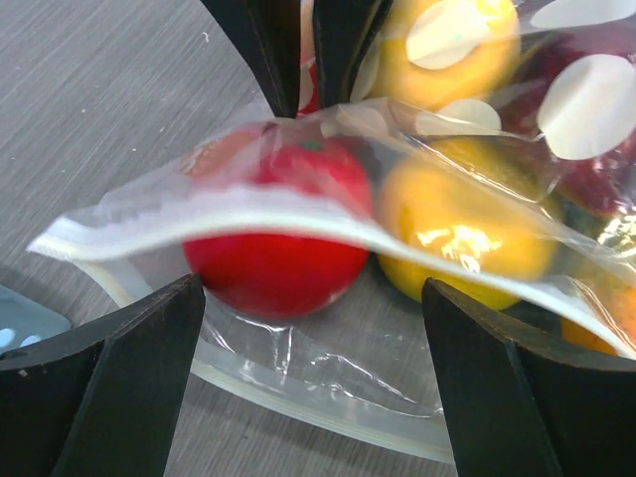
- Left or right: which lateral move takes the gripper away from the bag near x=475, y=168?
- Left.
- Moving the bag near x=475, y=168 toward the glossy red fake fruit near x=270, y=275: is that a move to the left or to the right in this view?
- Left.
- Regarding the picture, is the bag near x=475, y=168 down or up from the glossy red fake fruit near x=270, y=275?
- Up.
